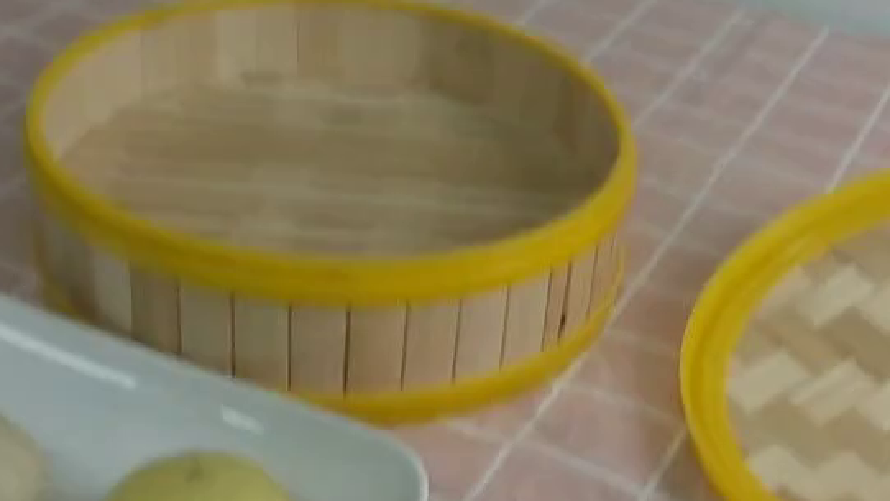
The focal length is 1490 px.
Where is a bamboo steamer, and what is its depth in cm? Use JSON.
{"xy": [335, 161], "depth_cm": 60.0}
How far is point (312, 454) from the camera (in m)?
0.47
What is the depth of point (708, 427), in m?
0.51
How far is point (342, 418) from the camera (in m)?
0.47
